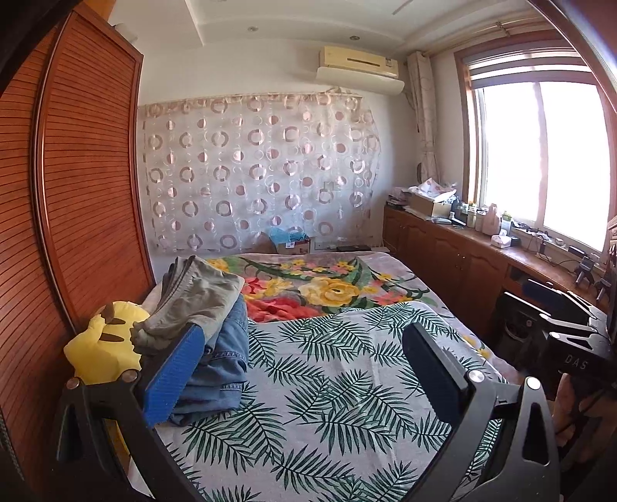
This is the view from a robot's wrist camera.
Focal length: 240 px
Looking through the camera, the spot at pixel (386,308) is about 581 mm away.
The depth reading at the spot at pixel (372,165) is 2176 mm.
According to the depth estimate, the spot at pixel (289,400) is 335 mm from the camera.
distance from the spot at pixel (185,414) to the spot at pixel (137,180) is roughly 1275 mm
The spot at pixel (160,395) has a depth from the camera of 67 mm.
